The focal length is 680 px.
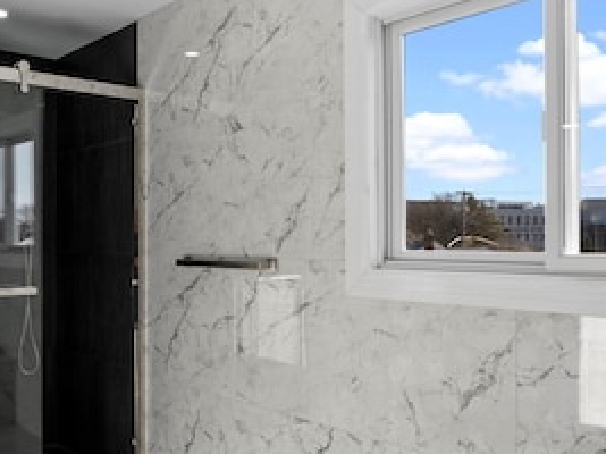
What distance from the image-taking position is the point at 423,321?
7.35 ft

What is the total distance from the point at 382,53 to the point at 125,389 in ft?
6.72

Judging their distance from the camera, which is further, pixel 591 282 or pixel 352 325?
pixel 352 325

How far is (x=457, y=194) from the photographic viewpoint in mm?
2369

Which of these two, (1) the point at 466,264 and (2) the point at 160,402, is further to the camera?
(2) the point at 160,402

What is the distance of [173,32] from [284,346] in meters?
1.61

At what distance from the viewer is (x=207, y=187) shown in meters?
3.05

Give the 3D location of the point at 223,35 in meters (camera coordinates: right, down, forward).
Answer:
(-0.36, -0.82, 2.99)

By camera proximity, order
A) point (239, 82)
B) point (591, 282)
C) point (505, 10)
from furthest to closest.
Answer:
point (239, 82) > point (505, 10) > point (591, 282)

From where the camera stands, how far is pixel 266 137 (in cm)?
277

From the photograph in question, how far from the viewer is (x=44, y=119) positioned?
10.2ft

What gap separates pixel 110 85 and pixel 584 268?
2.29m

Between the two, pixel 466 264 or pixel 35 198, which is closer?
pixel 466 264

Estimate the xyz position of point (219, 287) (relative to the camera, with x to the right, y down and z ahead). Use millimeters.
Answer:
(-381, 269, 2987)

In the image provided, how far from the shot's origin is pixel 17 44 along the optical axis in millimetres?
3825

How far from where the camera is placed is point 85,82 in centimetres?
320

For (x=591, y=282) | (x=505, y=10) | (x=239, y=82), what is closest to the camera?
(x=591, y=282)

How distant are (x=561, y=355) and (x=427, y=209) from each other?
0.69 m

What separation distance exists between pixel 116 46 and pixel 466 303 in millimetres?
2456

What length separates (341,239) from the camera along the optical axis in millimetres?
2479

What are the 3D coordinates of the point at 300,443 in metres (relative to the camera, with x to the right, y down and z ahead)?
(-0.02, 0.83, 2.59)

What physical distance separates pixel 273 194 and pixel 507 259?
94 cm

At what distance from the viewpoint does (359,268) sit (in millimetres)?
2400
